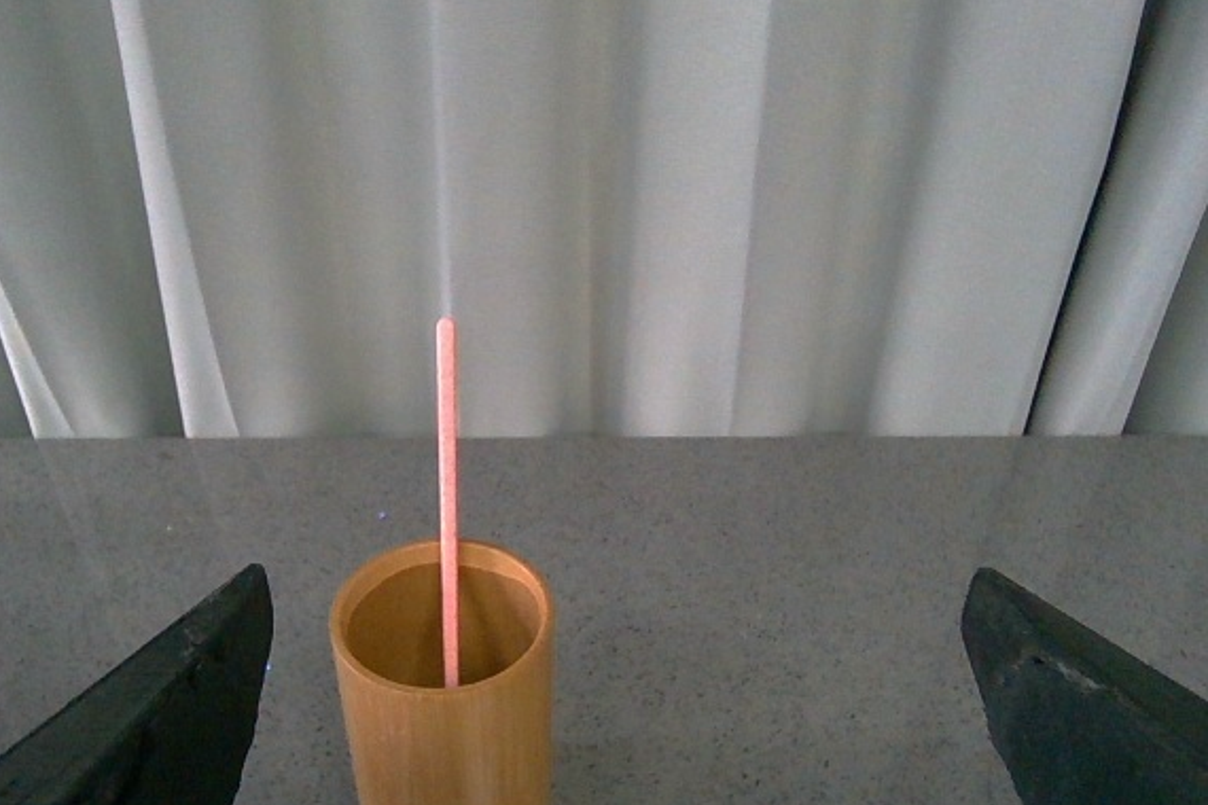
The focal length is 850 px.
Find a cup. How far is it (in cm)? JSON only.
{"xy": [452, 765], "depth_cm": 29.5}
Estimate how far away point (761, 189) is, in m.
0.549
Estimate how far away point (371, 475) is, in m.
0.617
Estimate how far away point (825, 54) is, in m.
0.517
